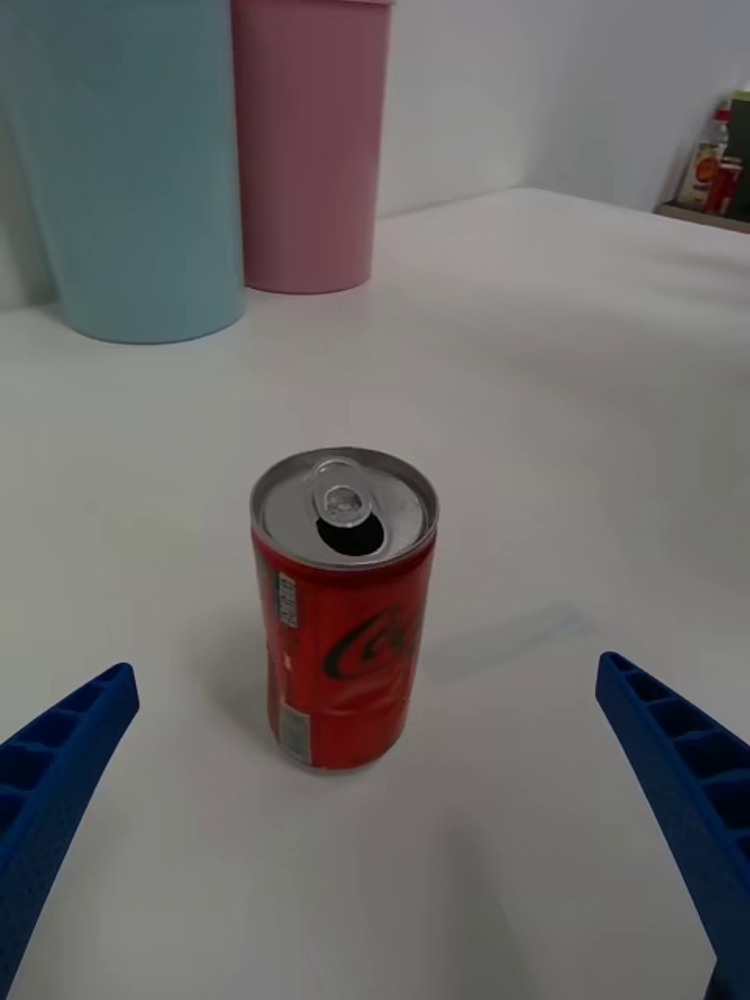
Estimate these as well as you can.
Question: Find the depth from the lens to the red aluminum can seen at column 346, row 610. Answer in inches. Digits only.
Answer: 6

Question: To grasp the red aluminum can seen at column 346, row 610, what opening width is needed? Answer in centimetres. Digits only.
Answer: 5

